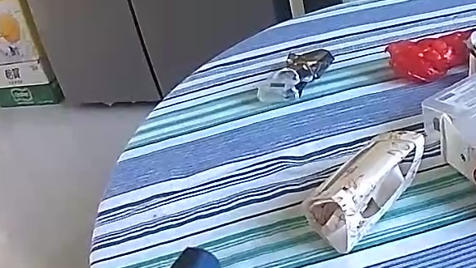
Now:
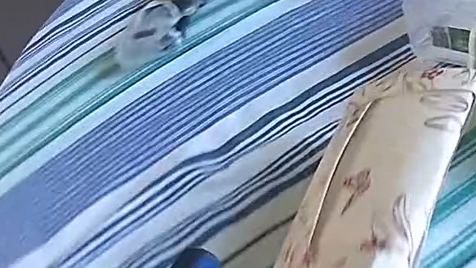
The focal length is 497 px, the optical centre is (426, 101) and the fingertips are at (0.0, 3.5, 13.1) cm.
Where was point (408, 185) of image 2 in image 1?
[365, 178]
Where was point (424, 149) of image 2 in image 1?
[380, 162]
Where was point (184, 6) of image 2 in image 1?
[304, 75]
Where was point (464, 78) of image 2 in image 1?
[414, 137]
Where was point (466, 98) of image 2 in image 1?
[412, 146]
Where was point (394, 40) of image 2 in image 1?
[418, 123]
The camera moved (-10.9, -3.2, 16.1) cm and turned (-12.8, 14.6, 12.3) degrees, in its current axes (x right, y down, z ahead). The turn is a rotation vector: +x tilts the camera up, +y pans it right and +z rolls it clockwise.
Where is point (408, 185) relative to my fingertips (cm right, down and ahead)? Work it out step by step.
Same point in image 1: (365, 178)
Lens distortion: small
With the camera's turn undone = (365, 178) rotated by (12.8, -14.6, -12.3) degrees = (239, 94)
Shift in x = 239 - 408 = -169 px
Pixels from centre = 239 - 426 = -187 px
Depth = (focal length * move right - pixels from centre * move ahead) / shift = (497 * (-10.9) - (-187) * 16.1) / (-169) = (-5417.3 - (-3010.7)) / (-169) = -2406.6 / (-169) = 14.2 cm
Right of the camera = (x - centre x) * depth / focal length = (408 - 426) * 14.2 / 497 = -0.5 cm
Down from the camera = (y - centre y) * depth / focal length = (185 - 101) * 14.2 / 497 = 2.4 cm
From the fingertips = (right, down, depth) - fingertips = (-0.5, 2.4, 14.2) - (0.0, 3.5, 13.1) = (-0.5, -1.1, 1.1) cm
Is that point where the fingertips would close? maybe
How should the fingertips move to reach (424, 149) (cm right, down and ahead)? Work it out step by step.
Same point in image 1: (380, 162)
Lens distortion: small
With the camera's turn undone = (380, 162) rotated by (12.8, -14.6, -12.3) degrees = (250, 74)
Shift in x = 250 - 424 = -174 px
Pixels from centre = 250 - 426 = -176 px
Depth = (focal length * move right - pixels from centre * move ahead) / shift = (497 * (-10.9) - (-176) * 16.1) / (-174) = (-5417.3 - (-2833.6)) / (-174) = -2583.7 / (-174) = 14.8 cm
Right of the camera = (x - centre x) * depth / focal length = (424 - 426) * 14.8 / 497 = -0.1 cm
Down from the camera = (y - centre y) * depth / focal length = (149 - 101) * 14.8 / 497 = 1.4 cm
From the fingertips = (right, down, depth) - fingertips = (-0.1, 1.4, 14.8) - (0.0, 3.5, 13.1) = (-0.1, -2.1, 1.7) cm
Is that point where the fingertips would close? no
